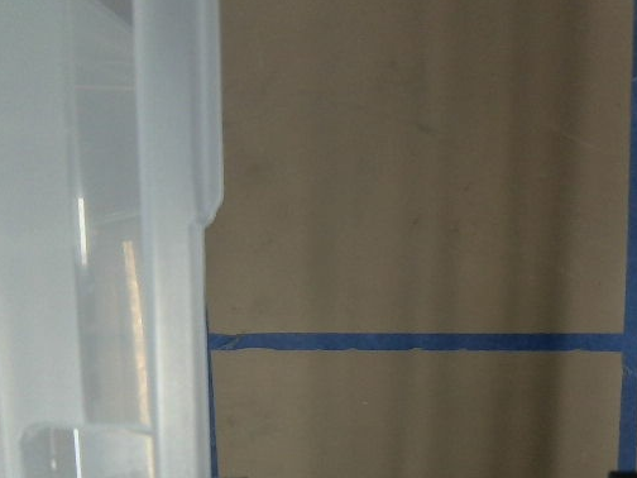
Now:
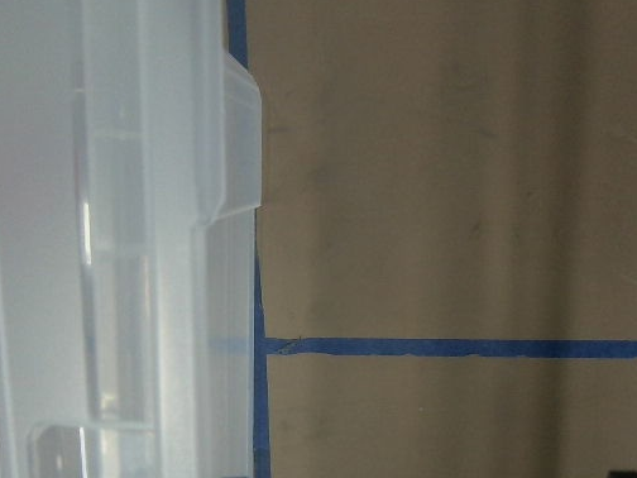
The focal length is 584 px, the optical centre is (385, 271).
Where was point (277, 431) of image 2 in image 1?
[223, 427]
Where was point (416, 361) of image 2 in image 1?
[359, 355]
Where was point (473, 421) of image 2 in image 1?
[416, 415]
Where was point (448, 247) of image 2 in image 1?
[388, 242]
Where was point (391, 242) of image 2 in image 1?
[332, 237]
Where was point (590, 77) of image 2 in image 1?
[525, 73]
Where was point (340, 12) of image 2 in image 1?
[278, 8]
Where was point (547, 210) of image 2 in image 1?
[485, 205]
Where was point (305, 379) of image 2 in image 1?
[250, 375]
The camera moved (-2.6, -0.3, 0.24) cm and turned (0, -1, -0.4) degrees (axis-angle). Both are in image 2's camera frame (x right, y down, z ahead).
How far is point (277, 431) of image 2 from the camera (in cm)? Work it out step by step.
Same point in image 1: (223, 427)
Lens distortion: small
Corrected for the turn = (223, 427) rotated by (0, 1, 0.4) degrees = (233, 425)
Disparity in x = 233 − 277 = -44 px
Pixels from centre = 233 − 385 = -152 px
Depth = (focal length × move right − pixels from centre × move ahead) / disparity = (584 × (-2.6) − (-152) × 0.24) / (-44) = (-1518.4 − (-36.48)) / (-44) = -1481.92 / (-44) = 33.7 cm
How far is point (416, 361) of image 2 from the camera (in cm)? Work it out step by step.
Same point in image 1: (359, 355)
Lens distortion: small
Corrected for the turn = (359, 355) rotated by (0, 1, 0.4) degrees = (369, 355)
Disparity in x = 369 − 416 = -47 px
Pixels from centre = 369 − 385 = -16 px
Depth = (focal length × move right − pixels from centre × move ahead) / disparity = (584 × (-2.6) − (-16) × 0.24) / (-47) = (-1518.4 − (-3.84)) / (-47) = -1514.56 / (-47) = 32.2 cm
